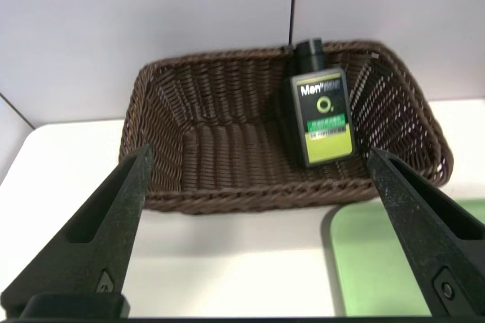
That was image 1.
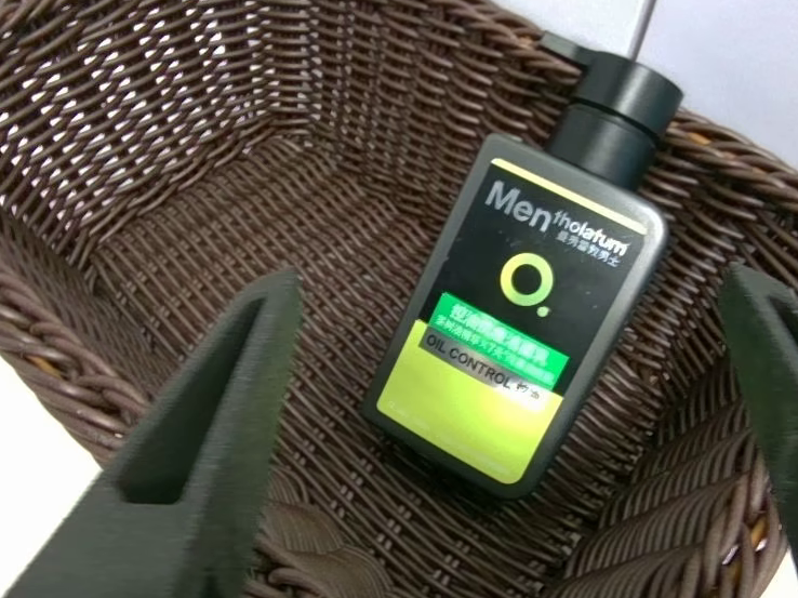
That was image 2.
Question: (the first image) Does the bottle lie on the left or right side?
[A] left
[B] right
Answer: [B]

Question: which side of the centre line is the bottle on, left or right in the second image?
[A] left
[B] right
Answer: [B]

